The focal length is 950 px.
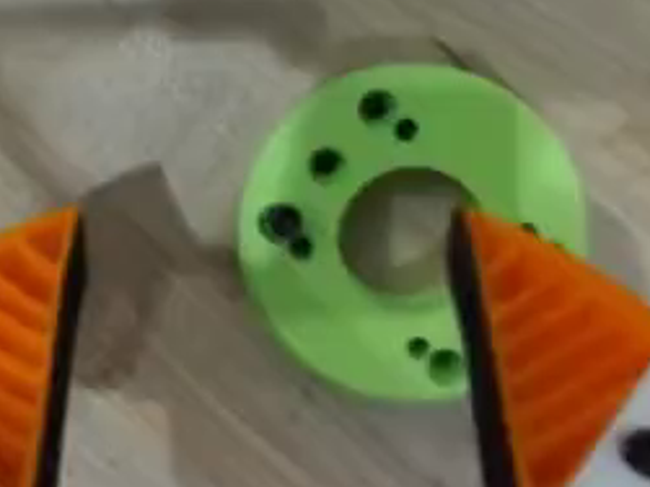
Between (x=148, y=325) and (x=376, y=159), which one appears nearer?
(x=376, y=159)

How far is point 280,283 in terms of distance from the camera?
24.5 centimetres

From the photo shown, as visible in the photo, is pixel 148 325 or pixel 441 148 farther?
pixel 148 325

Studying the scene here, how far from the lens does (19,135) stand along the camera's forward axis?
25.5 centimetres

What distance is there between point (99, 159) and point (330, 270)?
71 millimetres

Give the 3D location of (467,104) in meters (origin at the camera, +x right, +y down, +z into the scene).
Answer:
(0.035, -0.035, 0.238)

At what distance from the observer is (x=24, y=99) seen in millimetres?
253

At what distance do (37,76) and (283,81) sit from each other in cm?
6.7

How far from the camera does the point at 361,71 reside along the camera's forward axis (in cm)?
23.6

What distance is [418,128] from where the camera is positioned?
239 millimetres

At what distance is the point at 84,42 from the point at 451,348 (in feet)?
0.417

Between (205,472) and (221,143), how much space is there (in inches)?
3.77

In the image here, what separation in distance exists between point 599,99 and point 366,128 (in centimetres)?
6.7

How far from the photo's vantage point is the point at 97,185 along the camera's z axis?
25.8 cm

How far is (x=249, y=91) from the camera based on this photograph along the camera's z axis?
25.5 centimetres

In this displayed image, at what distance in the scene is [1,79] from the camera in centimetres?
25.2

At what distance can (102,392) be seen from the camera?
27.0 cm

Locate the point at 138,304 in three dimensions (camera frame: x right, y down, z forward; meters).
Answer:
(-0.053, 0.017, 0.265)

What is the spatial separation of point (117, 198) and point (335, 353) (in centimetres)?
7.3

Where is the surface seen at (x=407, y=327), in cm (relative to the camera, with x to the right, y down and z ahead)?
(2.1, 2.2, 24.8)

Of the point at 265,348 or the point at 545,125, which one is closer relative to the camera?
the point at 545,125
